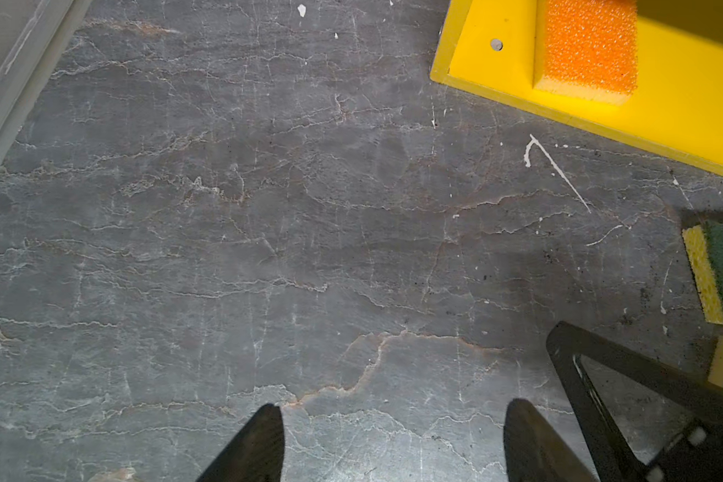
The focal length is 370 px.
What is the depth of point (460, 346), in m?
0.244
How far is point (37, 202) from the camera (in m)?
0.242
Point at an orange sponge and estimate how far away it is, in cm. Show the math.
Pixel: (585, 13)
Opposite edges: (537, 21), (635, 26)
Size in pixels = sqrt((635 - 537)^2 + (26 - 21)^2) = 98 px
True size: about 7.4 cm
Distance from the camera = focal length * true size / size in pixels = 370 * 7.4 / 98 = 27.9 cm
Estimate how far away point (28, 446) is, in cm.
21.1
